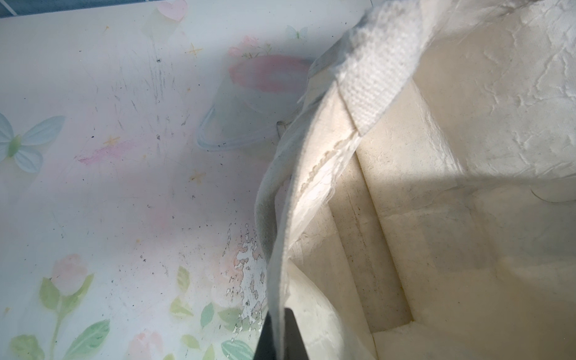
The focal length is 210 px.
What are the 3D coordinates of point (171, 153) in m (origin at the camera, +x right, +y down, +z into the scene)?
(-0.175, -0.036, 0.308)

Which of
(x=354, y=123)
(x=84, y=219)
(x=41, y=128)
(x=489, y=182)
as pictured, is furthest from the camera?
(x=41, y=128)

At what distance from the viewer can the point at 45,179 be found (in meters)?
0.269

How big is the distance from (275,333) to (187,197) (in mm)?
264

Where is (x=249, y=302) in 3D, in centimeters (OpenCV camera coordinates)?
(-5.2, 15.1, 26.6)

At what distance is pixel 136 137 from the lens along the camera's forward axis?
1.007 feet

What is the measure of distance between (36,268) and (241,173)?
27.4 cm

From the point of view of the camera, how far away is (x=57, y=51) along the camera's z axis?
1.068 feet

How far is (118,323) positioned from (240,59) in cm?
40.4

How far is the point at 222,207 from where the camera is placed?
11.65 inches

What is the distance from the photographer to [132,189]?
284 millimetres

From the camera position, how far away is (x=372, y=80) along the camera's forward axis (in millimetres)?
70

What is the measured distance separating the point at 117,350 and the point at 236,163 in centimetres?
26.1

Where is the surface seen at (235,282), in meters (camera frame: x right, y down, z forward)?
(-0.071, 0.129, 0.270)

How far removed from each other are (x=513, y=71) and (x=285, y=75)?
0.950ft

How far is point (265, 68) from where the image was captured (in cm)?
38.0

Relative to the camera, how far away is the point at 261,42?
1.296 feet

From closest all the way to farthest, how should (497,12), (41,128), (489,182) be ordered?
(497,12) → (489,182) → (41,128)

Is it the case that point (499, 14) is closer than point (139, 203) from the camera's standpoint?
Yes

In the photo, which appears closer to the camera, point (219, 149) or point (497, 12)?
point (497, 12)

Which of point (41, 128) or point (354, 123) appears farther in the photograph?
point (41, 128)

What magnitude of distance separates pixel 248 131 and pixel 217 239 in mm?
162

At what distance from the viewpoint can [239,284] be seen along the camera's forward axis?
0.886 ft
